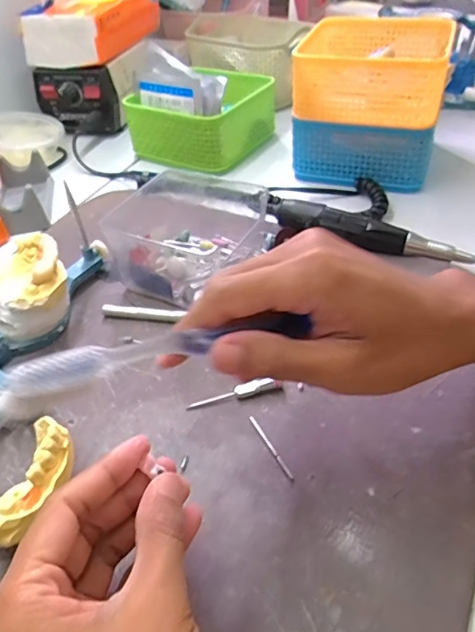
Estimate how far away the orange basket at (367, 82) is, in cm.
49.3
